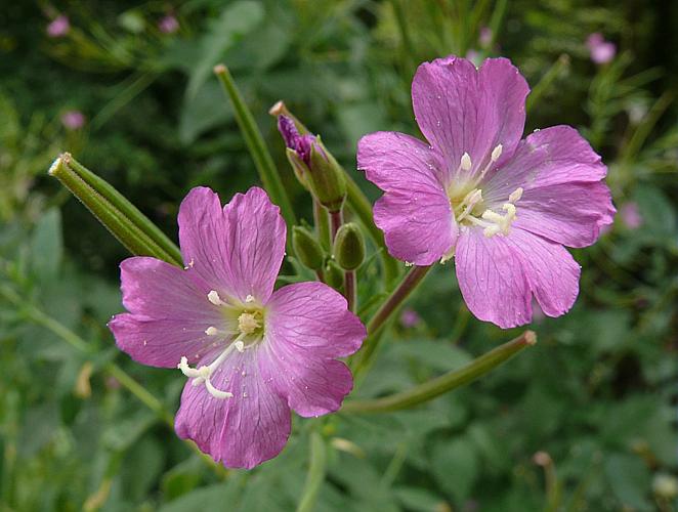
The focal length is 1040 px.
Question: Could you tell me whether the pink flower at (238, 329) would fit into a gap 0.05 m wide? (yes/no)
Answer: Yes

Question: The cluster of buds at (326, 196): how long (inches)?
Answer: 1 in or so.

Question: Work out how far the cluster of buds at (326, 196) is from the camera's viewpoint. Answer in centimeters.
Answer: Maybe 12 cm.

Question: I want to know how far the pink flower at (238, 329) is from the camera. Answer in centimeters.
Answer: Around 13 cm.

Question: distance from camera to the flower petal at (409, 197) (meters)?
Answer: 0.12 m, roughly.

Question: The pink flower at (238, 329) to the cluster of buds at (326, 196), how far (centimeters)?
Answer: Somewhere around 2 cm.

